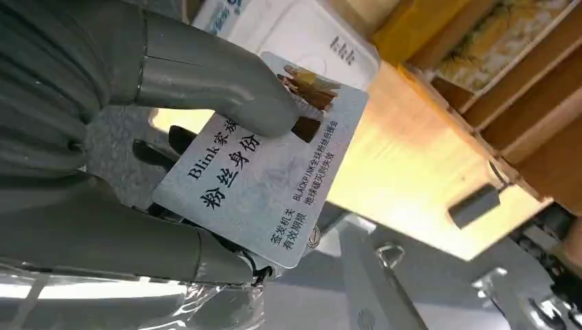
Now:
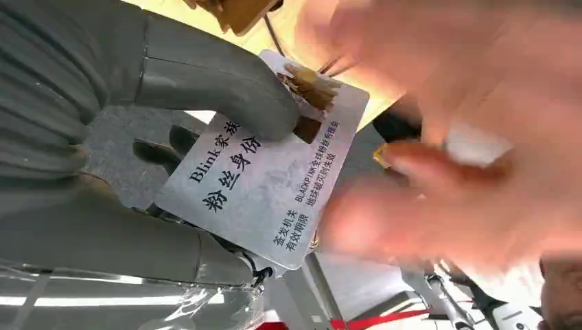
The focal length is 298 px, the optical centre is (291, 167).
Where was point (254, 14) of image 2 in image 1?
out of view
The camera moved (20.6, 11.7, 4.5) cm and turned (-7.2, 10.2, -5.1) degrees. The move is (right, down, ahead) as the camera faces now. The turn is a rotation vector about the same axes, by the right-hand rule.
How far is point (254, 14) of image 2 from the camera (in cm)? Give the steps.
Same point in image 1: out of view, so can't triangulate
Estimated depth: about 20.7 cm
